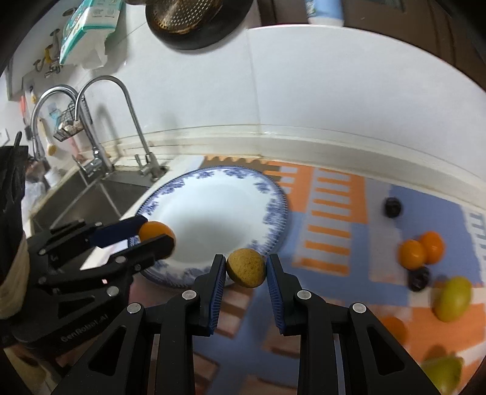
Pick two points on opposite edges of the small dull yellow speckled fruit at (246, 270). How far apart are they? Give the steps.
True size ≈ 2.4 cm
Edge pixels: (246, 248), (246, 287)
Size in the image = 287 - 248 = 39 px
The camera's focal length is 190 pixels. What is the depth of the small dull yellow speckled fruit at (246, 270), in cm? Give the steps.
Depth = focal length × true size / size in the image = 190 × 2.4 / 39 = 11.7 cm
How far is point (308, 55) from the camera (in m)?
0.199
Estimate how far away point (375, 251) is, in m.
0.171
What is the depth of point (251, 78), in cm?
26.1
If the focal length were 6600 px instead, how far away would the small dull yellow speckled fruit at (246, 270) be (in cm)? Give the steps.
Depth = focal length × true size / size in the image = 6600 × 2.4 / 39 = 406.2 cm
